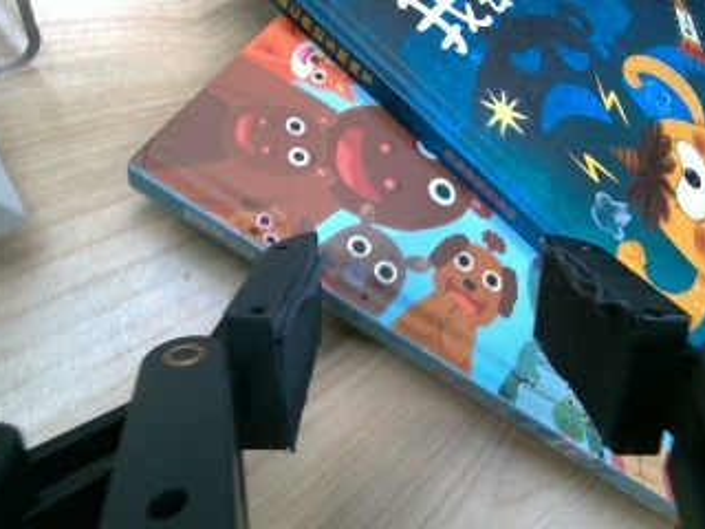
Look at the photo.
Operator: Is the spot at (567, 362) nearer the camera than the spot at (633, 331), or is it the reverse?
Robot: The spot at (633, 331)
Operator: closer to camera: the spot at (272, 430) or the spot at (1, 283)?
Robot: The spot at (272, 430)
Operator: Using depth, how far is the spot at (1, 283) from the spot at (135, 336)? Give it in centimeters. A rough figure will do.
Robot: Approximately 3 centimeters
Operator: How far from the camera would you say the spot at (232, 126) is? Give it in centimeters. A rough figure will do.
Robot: Approximately 13 centimeters
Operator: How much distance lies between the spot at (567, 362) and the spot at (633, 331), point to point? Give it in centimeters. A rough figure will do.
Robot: Approximately 2 centimeters
